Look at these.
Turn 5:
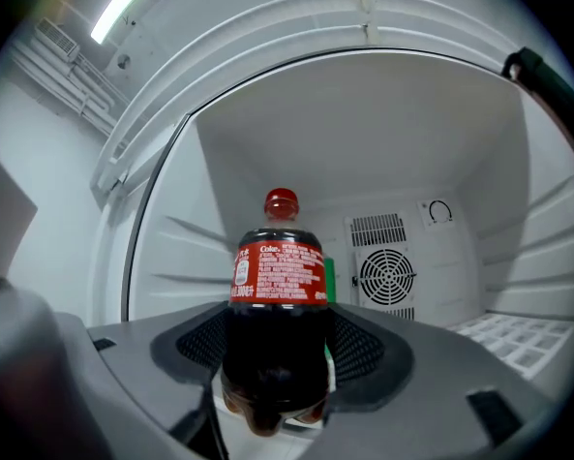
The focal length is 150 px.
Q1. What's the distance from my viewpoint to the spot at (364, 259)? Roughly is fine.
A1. 20 centimetres

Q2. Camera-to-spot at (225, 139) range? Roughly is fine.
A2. 13 centimetres

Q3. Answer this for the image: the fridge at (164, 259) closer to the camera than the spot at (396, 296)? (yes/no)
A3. Yes

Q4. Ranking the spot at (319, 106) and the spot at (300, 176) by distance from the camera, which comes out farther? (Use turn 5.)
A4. The spot at (300, 176)

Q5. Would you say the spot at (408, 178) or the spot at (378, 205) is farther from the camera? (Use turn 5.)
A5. The spot at (378, 205)

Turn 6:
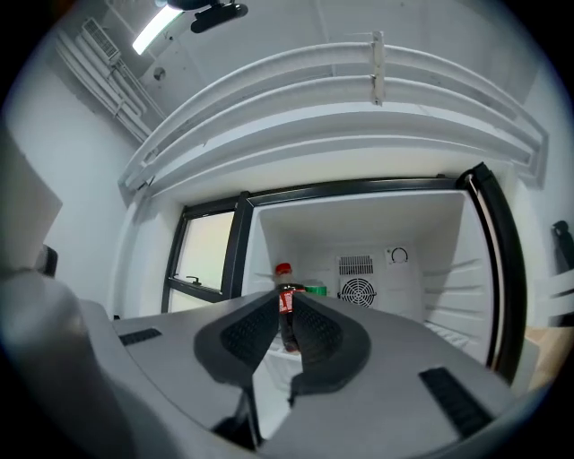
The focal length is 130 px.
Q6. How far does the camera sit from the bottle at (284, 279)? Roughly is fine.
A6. 26 centimetres

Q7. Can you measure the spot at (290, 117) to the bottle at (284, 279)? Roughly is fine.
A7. 98 centimetres

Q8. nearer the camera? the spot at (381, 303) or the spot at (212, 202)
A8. The spot at (381, 303)

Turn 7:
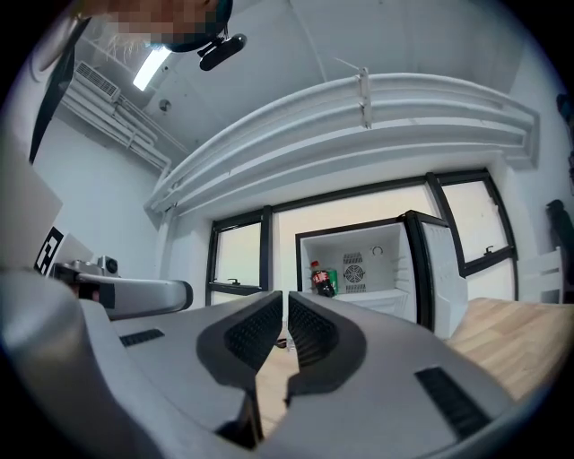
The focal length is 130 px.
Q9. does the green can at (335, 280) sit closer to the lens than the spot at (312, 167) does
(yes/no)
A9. Yes

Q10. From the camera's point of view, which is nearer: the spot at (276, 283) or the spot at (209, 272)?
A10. The spot at (276, 283)

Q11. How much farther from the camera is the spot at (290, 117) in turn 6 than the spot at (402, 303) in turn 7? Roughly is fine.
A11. 39 centimetres

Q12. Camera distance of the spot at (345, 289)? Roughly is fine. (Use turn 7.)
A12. 57 centimetres

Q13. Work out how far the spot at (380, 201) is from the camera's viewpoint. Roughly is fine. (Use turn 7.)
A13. 110 centimetres

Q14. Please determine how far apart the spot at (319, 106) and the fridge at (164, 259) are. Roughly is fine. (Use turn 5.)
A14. 18 centimetres

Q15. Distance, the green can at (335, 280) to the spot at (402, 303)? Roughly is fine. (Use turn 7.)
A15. 28 centimetres

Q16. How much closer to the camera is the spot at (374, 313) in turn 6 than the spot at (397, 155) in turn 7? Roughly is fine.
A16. 75 centimetres

